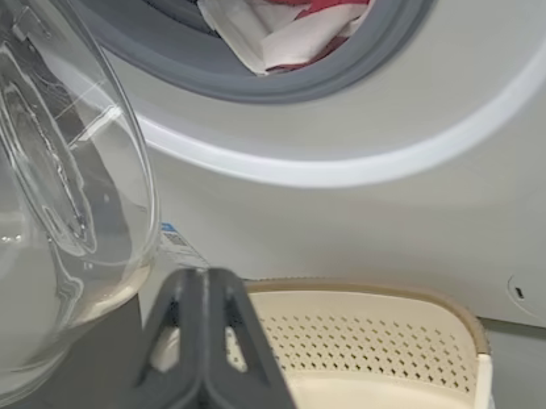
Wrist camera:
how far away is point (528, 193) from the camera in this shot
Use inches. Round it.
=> 18 inches.
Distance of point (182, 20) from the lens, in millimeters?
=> 533 millimeters, roughly.
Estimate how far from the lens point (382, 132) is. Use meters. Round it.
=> It's roughly 0.48 meters from the lens.
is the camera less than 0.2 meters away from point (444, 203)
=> no
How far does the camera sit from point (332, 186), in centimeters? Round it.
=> It's roughly 52 centimeters from the lens.
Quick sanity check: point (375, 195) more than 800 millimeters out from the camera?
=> no
